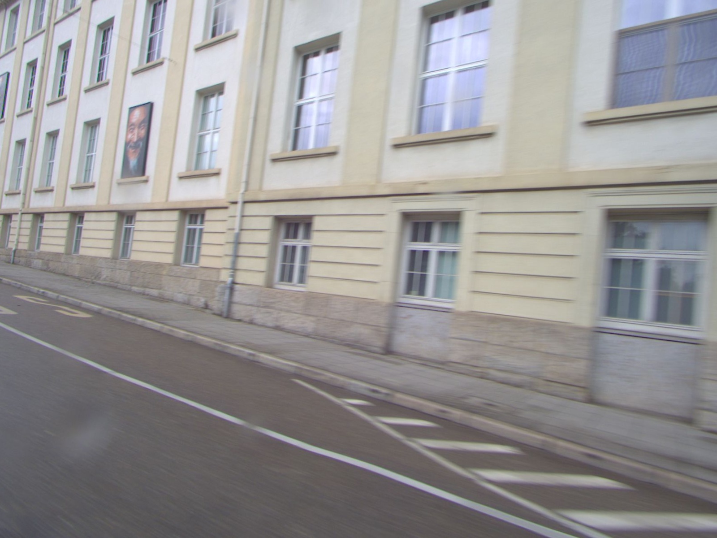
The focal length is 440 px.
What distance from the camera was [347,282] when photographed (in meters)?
10.7

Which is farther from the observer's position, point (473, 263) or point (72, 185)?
point (72, 185)

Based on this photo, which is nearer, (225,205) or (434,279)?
(434,279)

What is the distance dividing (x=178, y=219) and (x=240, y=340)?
8.47m

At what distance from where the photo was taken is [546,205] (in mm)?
8441

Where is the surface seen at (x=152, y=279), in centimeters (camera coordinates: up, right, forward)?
(-37, -779, 1637)

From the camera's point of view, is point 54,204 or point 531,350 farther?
point 54,204

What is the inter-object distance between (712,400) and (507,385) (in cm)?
295

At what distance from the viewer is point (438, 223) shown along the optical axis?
1006cm

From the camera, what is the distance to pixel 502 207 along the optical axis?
8.90 m

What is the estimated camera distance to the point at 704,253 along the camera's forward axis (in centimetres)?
745

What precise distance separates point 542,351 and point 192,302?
11.2 metres

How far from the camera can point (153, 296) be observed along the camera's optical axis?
16246mm

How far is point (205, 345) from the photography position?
887cm

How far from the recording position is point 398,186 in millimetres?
10198

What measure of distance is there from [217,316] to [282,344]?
14.8ft

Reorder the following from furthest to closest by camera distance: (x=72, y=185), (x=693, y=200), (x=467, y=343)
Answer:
(x=72, y=185)
(x=467, y=343)
(x=693, y=200)

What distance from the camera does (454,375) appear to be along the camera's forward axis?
8725mm

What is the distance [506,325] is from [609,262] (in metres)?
2.08

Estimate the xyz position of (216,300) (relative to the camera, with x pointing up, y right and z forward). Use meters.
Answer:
(-0.91, -4.32, 13.29)

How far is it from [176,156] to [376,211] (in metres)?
10.0

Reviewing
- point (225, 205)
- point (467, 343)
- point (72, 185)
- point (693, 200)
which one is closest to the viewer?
point (693, 200)

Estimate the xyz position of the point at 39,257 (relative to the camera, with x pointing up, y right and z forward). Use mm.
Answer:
(583, -16544, 22344)
